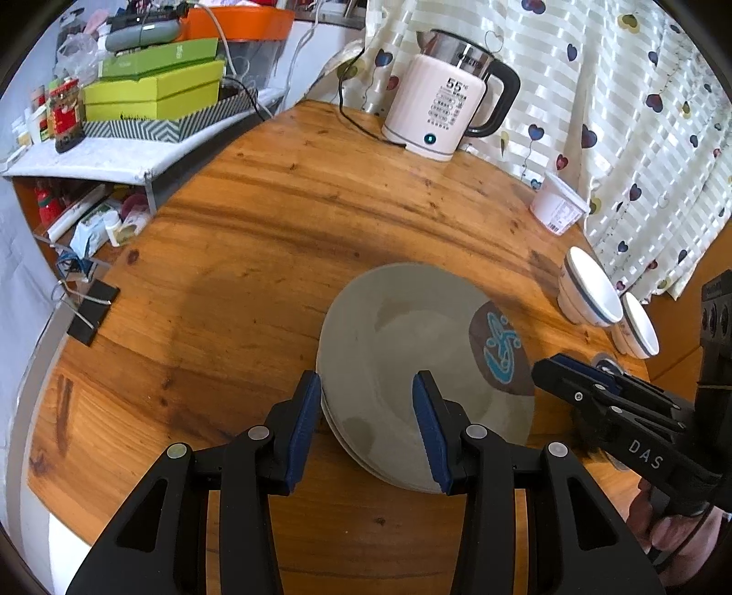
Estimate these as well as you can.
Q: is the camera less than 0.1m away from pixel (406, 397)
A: no
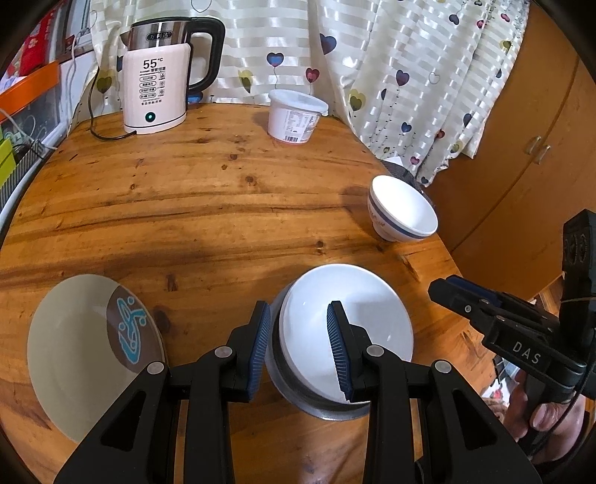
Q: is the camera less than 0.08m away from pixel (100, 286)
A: no
